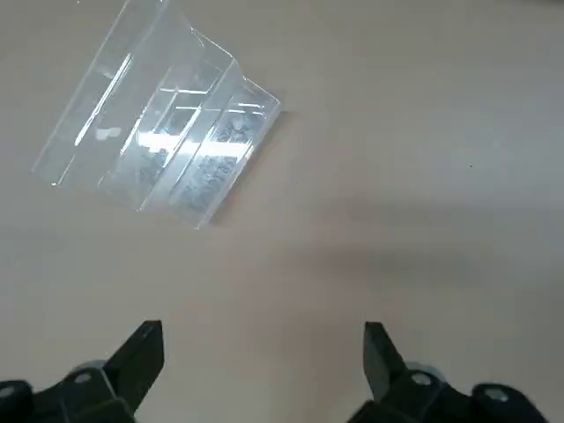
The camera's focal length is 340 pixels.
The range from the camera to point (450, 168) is 58.6 cm.
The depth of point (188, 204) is 59.1 cm.
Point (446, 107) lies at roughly 57.3 cm from the camera.
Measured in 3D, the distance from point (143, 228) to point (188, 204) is 9.4 cm.
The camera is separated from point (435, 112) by 57.4 cm.
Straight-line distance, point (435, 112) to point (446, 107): 2.0 cm.
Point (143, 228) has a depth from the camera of 60.2 cm.
